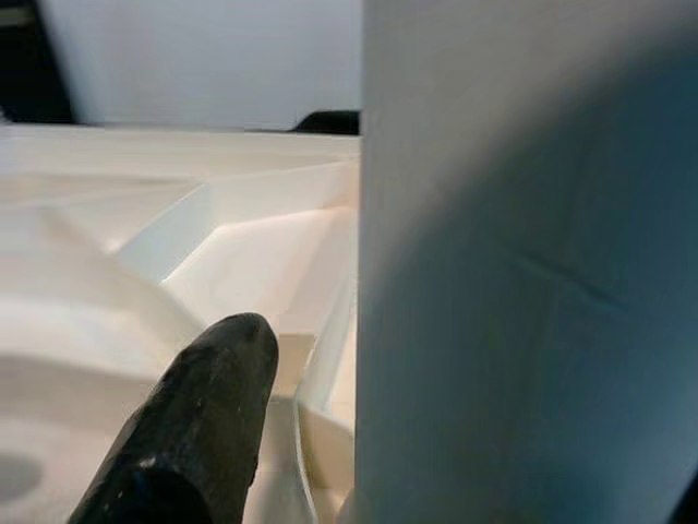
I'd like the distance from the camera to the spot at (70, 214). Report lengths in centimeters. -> 17 cm
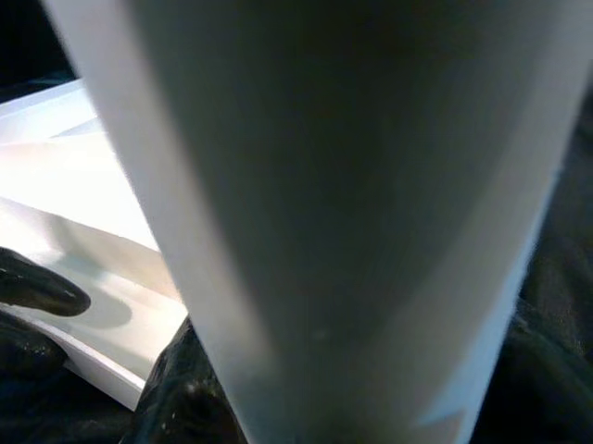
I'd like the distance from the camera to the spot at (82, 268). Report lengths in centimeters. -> 18 cm
